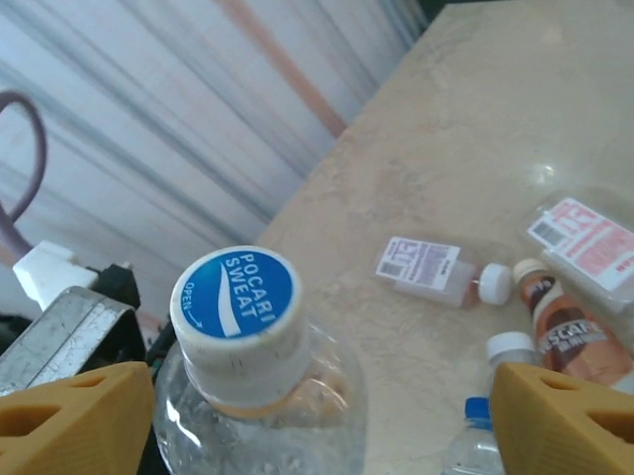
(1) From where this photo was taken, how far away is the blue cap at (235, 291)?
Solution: ~9.6 cm
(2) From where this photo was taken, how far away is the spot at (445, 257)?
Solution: ~45.5 cm
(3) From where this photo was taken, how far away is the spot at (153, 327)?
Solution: ~81.7 cm
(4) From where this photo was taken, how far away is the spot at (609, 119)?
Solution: ~46.4 cm
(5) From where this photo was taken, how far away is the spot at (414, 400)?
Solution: ~44.0 cm
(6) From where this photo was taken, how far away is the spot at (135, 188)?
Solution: ~70.0 cm
